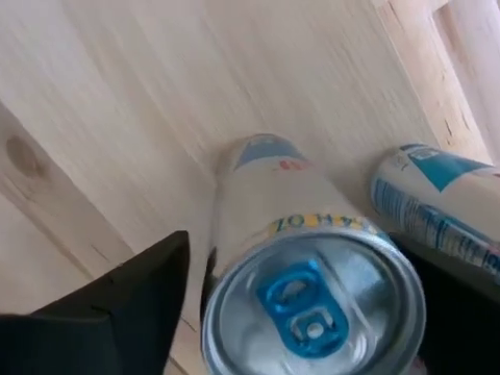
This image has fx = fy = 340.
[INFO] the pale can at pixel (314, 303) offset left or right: 0.1 centimetres right
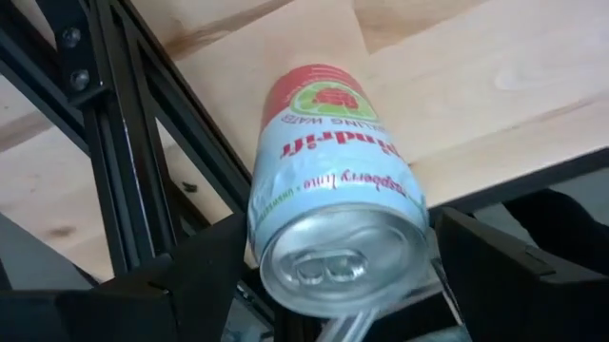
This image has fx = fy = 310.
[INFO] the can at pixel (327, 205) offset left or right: 0.4 centimetres left
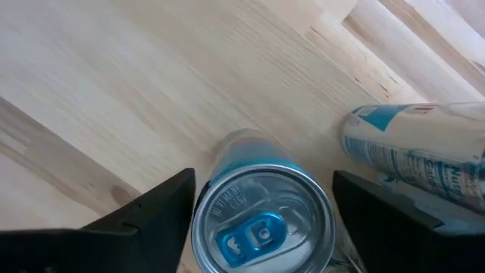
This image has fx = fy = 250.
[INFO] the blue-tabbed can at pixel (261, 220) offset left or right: 0.6 centimetres left
